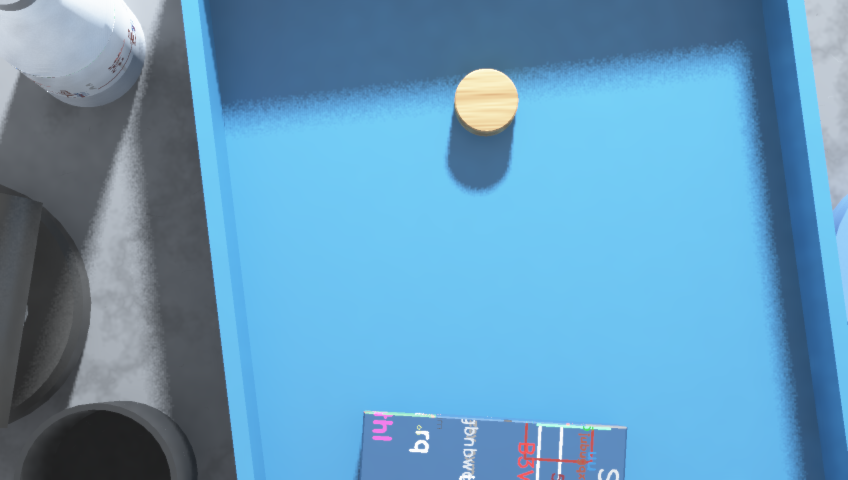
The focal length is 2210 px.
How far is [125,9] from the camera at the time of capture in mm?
1082

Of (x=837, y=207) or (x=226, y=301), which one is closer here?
(x=226, y=301)

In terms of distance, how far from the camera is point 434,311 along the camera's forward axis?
44.69 inches

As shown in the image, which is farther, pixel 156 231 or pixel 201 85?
pixel 156 231

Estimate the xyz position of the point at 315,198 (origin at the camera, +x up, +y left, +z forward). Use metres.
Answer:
(0.021, 0.056, 1.139)

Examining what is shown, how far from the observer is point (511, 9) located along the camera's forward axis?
1.145 metres

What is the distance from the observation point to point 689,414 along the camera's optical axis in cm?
113.2

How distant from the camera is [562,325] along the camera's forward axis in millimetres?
1135

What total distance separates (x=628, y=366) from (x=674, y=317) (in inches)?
1.36

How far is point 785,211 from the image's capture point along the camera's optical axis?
44.81 inches

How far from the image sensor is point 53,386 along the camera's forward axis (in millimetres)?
1107

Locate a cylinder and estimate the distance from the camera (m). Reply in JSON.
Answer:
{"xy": [486, 102], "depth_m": 1.121}

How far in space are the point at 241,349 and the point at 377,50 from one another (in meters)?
0.178

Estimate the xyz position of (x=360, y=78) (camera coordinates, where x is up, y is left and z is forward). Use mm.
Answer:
(83, 33, 1142)

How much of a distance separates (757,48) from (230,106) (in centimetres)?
27.4

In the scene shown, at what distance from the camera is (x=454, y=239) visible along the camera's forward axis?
1137 mm

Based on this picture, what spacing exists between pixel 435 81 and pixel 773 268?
0.653ft

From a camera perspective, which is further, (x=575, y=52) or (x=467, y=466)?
(x=575, y=52)
